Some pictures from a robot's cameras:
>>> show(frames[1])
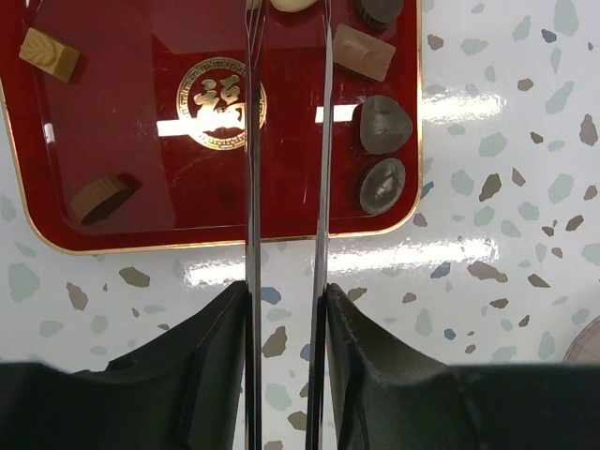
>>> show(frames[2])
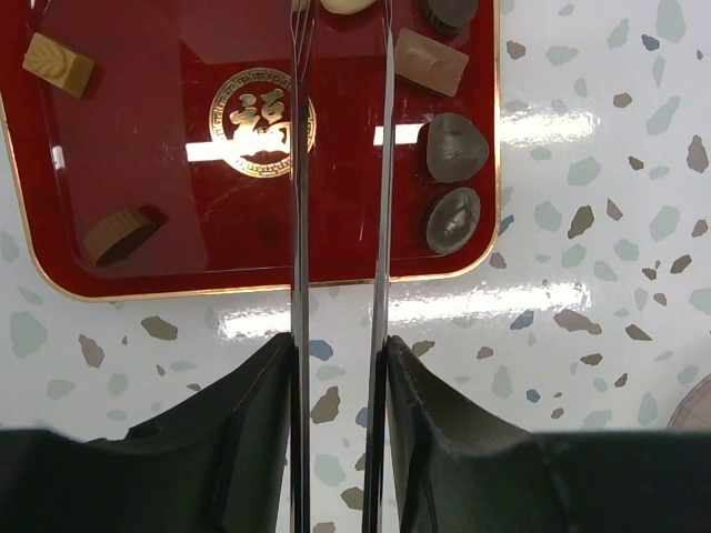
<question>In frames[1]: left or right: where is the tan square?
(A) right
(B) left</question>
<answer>(B) left</answer>
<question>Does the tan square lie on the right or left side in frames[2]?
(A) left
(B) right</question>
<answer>(A) left</answer>
